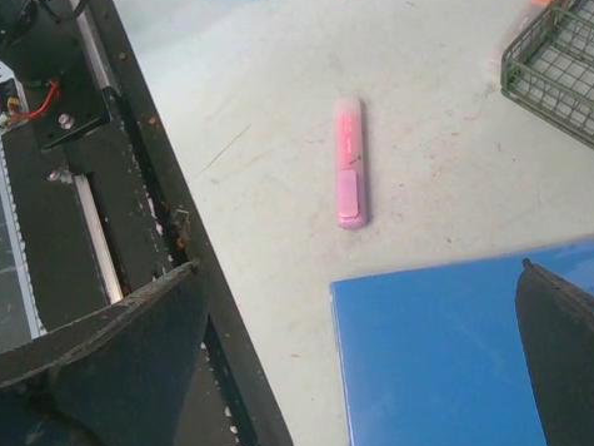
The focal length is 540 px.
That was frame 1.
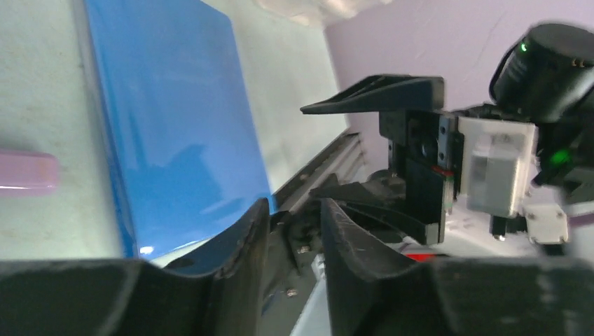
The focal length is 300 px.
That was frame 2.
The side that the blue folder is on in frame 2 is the left.
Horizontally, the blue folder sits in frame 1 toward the right.
